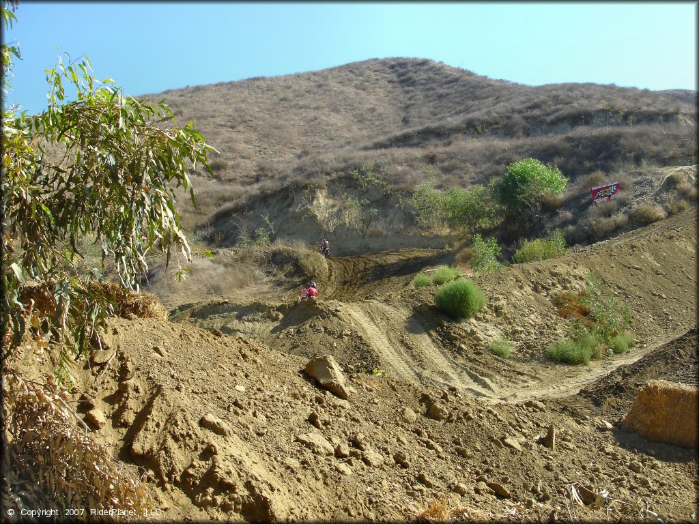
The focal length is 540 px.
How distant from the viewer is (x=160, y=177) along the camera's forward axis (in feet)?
15.0

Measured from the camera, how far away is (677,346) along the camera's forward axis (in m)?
8.30

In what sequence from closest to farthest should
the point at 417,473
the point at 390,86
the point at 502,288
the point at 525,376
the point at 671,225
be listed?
the point at 417,473, the point at 525,376, the point at 502,288, the point at 671,225, the point at 390,86

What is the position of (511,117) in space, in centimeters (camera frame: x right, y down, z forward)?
(1172, -1049, 3900)

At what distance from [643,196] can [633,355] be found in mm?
11512

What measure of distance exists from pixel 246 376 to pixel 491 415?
122 inches

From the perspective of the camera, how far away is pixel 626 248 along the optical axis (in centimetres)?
1576

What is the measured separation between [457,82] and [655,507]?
61.5 metres

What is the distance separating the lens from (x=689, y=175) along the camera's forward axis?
20.7 m

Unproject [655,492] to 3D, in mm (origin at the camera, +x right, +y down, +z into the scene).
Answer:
(3126, 2359, 5508)

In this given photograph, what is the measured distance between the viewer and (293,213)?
29188mm

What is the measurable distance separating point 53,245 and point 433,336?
8439 millimetres

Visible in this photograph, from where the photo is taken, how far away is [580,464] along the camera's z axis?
6.02 metres

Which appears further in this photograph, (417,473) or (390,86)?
(390,86)

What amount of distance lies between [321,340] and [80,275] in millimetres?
6205

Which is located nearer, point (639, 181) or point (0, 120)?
point (0, 120)

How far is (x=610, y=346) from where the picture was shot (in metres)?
11.6

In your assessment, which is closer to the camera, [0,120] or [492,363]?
[0,120]

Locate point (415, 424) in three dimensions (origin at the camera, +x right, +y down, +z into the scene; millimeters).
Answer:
(793, 1952, 6496)

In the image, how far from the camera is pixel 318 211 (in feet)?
94.0

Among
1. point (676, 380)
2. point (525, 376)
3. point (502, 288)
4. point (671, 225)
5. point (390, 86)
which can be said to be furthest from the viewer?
point (390, 86)

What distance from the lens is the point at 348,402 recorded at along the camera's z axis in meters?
6.54

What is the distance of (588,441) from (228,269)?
680 inches
